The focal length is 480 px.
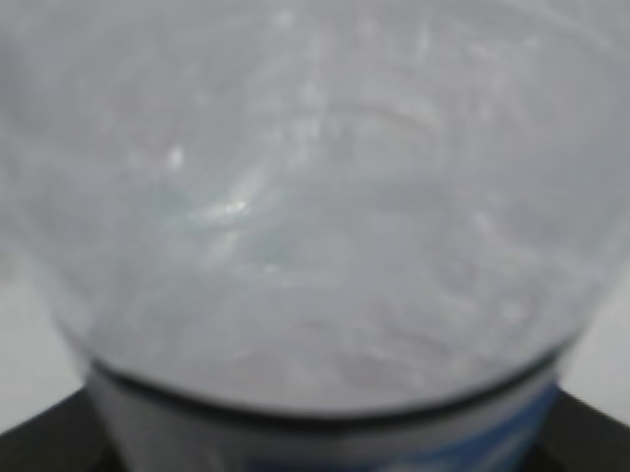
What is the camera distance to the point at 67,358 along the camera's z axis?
308 mm

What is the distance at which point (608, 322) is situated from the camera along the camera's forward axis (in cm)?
33.8

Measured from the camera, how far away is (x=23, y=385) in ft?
0.953

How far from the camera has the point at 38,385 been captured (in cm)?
29.1

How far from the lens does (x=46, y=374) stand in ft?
0.979

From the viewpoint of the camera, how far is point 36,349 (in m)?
0.311
